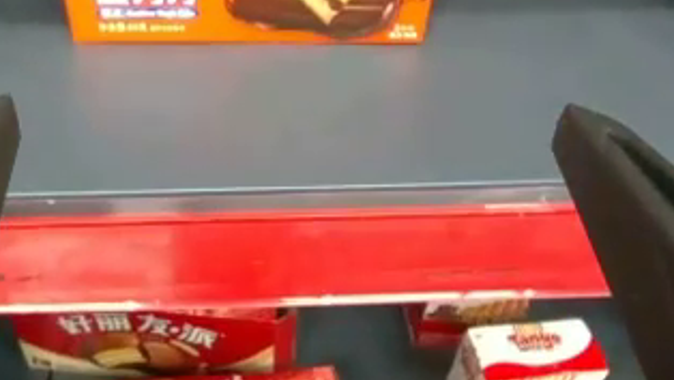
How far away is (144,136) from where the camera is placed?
11.54 inches

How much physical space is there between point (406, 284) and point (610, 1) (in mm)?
213

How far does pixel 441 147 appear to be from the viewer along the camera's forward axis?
0.30 meters

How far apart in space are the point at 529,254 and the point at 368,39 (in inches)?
5.03

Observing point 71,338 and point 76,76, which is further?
point 71,338

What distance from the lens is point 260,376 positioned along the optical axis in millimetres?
547

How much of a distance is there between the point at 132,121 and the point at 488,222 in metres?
0.15

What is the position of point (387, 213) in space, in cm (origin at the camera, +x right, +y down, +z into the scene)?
(1.9, 0.9, 28.3)

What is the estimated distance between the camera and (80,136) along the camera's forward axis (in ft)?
0.95

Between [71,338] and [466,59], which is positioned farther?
[71,338]

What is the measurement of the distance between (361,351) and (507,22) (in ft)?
1.29

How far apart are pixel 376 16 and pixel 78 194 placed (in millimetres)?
164

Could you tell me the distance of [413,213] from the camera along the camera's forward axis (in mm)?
284

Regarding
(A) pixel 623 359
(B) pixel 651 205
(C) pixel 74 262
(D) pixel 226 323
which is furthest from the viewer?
(A) pixel 623 359

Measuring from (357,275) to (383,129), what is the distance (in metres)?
0.06

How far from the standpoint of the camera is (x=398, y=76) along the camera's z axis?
1.105 feet

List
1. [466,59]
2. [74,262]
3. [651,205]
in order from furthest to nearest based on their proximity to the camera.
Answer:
[466,59] → [74,262] → [651,205]

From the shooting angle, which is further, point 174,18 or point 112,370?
point 112,370

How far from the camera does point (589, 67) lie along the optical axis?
355 mm

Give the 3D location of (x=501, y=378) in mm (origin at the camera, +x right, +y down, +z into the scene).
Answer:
(120, 141, 560)

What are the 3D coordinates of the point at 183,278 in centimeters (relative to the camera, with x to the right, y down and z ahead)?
(-6.2, 3.5, 28.2)

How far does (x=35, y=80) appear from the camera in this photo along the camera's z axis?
0.31 metres

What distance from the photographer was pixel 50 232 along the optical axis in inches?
10.43
